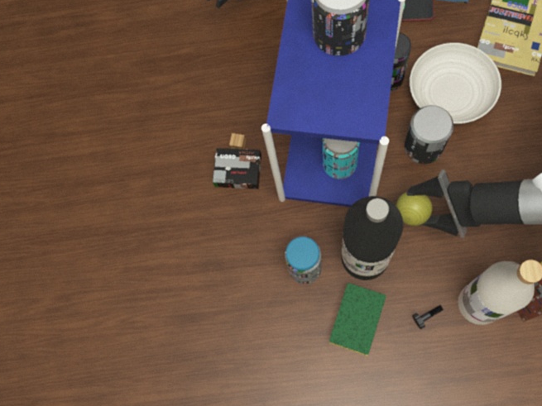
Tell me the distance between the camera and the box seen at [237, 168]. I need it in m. approximately 1.2 m
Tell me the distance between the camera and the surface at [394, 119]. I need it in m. approximately 1.2 m
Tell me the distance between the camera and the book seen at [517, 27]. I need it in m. approximately 1.3 m
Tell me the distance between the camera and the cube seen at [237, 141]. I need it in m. approximately 1.2 m
